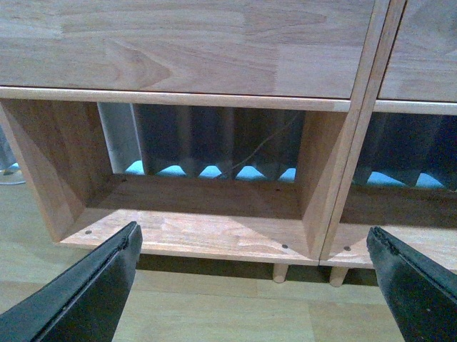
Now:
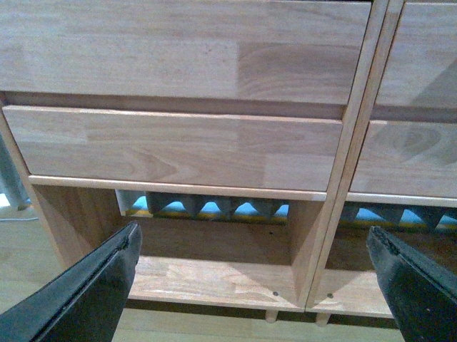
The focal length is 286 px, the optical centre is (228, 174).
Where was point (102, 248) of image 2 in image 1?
on the gripper
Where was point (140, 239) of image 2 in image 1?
on the gripper
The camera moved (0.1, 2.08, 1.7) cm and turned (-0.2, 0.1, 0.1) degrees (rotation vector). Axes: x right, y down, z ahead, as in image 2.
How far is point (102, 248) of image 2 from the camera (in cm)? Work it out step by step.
In image 1: it moves with the camera, so can't triangulate
Depth ~ 8.3 cm
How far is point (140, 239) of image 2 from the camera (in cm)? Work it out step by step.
In image 1: it moves with the camera, so can't triangulate
Depth ~ 10.4 cm
